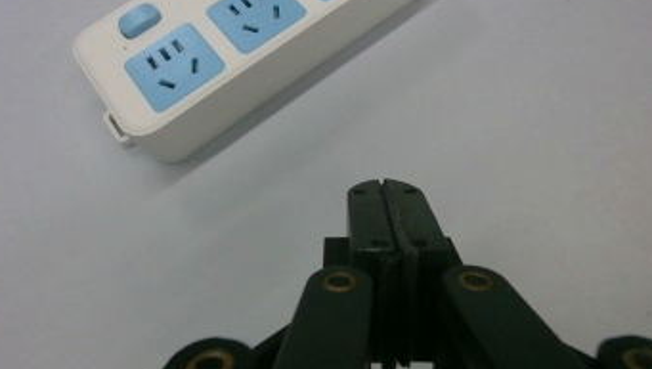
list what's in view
A white power strip with blue sockets and a black gripper over a pale surface.
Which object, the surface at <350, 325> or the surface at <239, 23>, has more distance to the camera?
the surface at <239, 23>
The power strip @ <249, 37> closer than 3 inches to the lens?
no
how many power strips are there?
There is one power strip.
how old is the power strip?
Can't tell from the photo.
